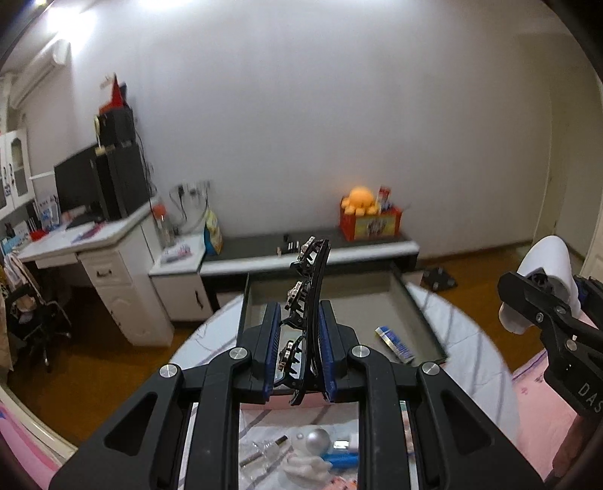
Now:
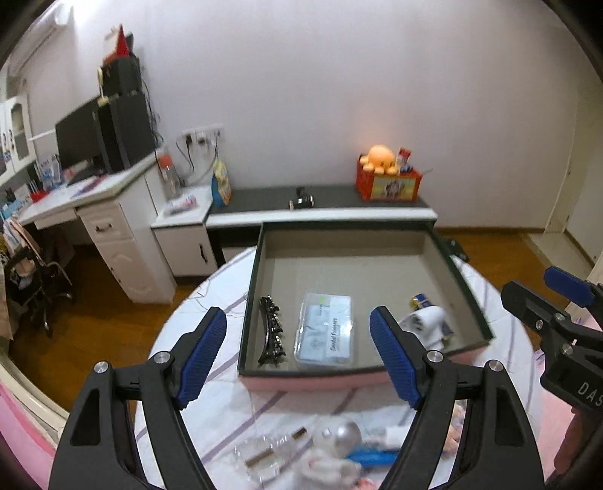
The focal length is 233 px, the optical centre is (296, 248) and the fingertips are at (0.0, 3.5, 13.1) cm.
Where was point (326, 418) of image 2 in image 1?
[302, 428]
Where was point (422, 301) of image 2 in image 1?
[385, 332]
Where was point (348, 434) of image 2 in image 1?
[318, 437]
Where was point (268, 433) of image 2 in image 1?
[257, 441]
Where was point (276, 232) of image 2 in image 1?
[259, 283]
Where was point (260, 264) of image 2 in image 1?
[247, 311]
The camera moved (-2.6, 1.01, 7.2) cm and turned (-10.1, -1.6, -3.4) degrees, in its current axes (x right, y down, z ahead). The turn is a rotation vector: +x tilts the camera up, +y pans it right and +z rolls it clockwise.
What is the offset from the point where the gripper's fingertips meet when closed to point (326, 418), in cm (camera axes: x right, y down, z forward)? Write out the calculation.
Match in image 1: (302, 428)
Lens distortion: too large to triangulate
Depth ~ 18.6 cm
Right of the camera ~ 3.0 cm
Down from the camera ~ 17.1 cm
From the fingertips = (right, down, depth) - fingertips = (3.0, 17.1, 18.6) - (0.0, 3.5, 13.1) = (3.0, 13.6, 5.5) cm
Would the fingertips close on that exact spot? no
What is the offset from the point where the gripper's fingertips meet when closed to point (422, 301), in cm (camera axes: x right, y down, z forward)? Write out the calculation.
Match in image 1: (385, 332)
Lens distortion: too large to triangulate
Depth ~ 27.2 cm
Right of the camera ~ 16.9 cm
Down from the camera ~ 7.1 cm
From the fingertips = (right, down, depth) - fingertips = (16.9, 7.1, 27.2) - (0.0, 3.5, 13.1) = (16.9, 3.6, 14.1) cm
Would the fingertips close on that exact spot? no
